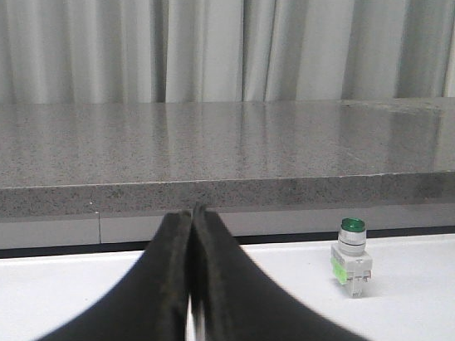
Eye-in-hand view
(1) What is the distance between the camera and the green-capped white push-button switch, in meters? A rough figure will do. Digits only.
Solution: 0.43
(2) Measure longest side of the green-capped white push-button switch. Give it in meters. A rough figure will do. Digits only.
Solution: 0.08
